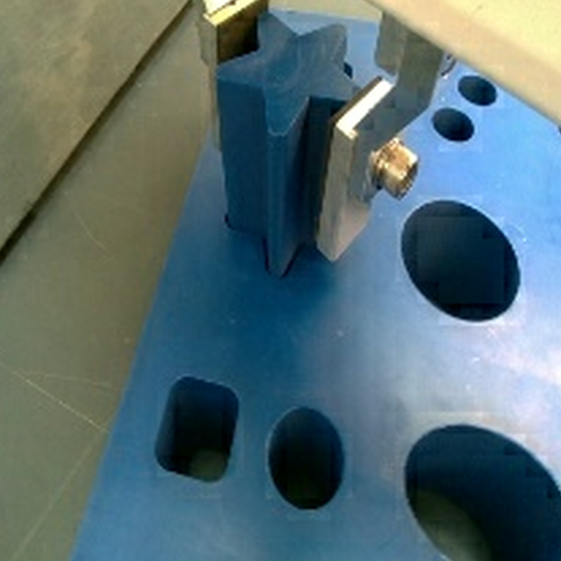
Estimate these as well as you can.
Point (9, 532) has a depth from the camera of 6 in.
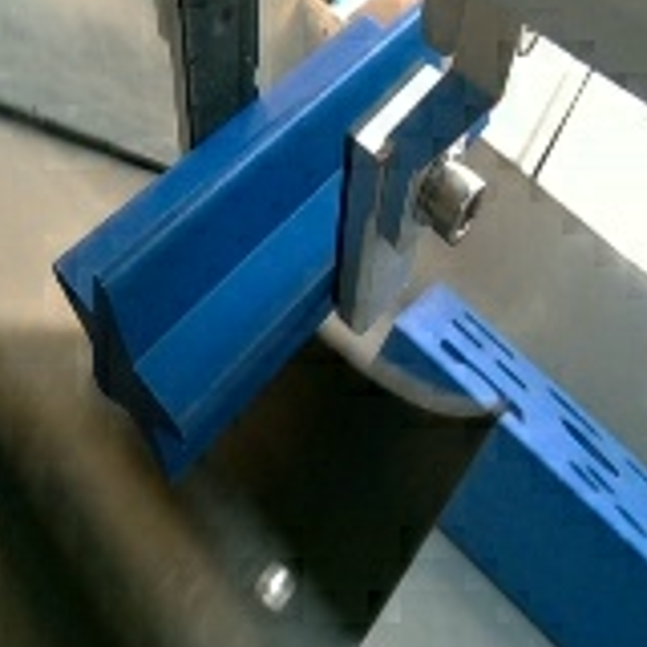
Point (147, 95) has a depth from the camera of 17 in.
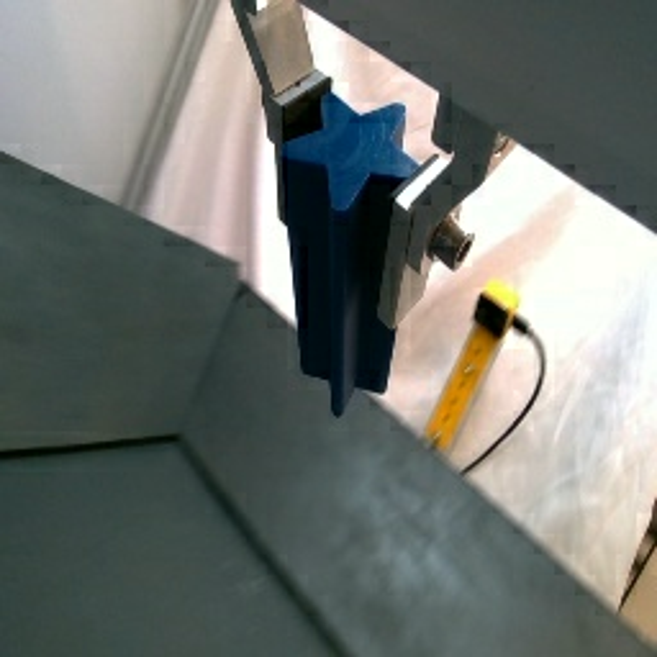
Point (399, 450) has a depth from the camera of 19 in.
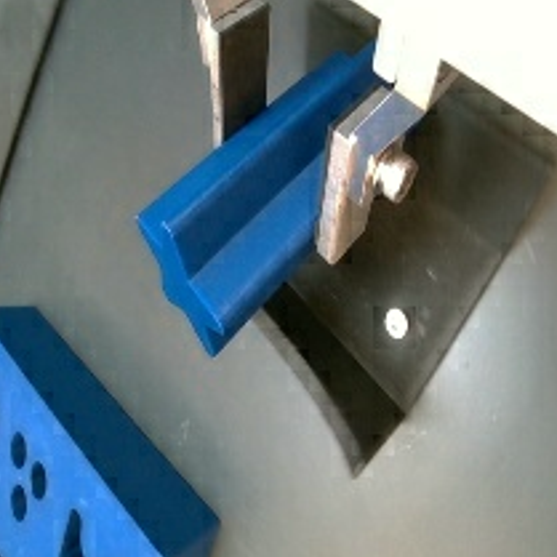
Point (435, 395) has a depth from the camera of 8 in.
